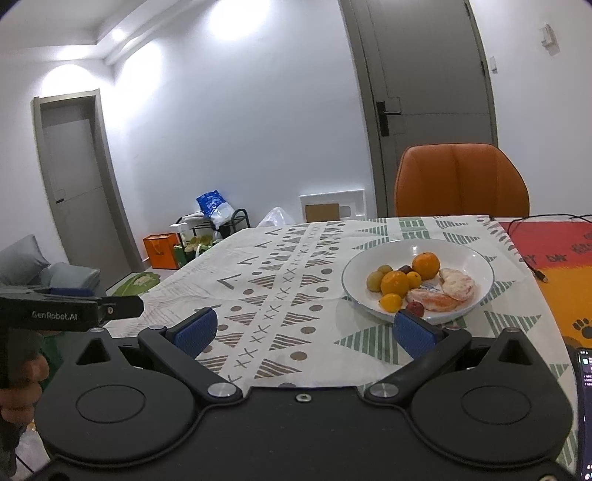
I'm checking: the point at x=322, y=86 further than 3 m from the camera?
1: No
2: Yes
1
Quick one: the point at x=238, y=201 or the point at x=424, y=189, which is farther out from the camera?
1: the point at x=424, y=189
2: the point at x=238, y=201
2
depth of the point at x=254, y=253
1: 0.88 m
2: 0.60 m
2
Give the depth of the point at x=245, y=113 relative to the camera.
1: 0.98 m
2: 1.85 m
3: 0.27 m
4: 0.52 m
2
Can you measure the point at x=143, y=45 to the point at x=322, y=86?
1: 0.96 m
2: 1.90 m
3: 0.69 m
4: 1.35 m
2
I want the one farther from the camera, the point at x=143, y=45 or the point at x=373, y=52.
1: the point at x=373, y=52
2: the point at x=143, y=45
2
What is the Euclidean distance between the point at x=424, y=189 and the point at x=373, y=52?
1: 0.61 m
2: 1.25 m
2
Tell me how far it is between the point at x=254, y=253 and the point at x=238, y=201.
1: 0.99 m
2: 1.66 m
2
